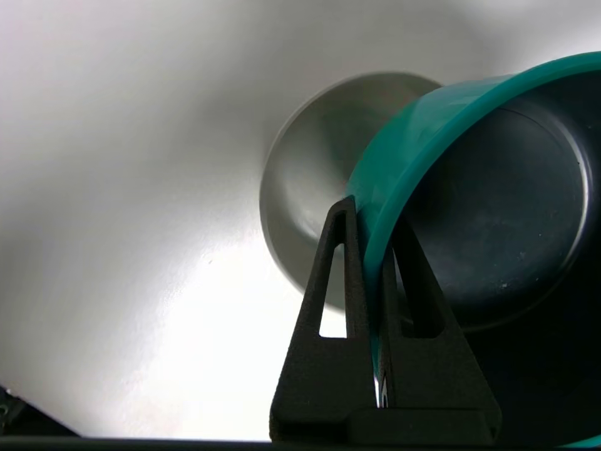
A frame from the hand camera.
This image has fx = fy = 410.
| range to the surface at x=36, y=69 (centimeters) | 20.3 |
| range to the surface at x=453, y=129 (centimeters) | 7.2 |
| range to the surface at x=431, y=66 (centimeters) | 23.9 |
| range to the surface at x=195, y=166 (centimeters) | 22.5 |
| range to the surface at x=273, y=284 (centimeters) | 24.6 |
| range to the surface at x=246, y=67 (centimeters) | 22.1 |
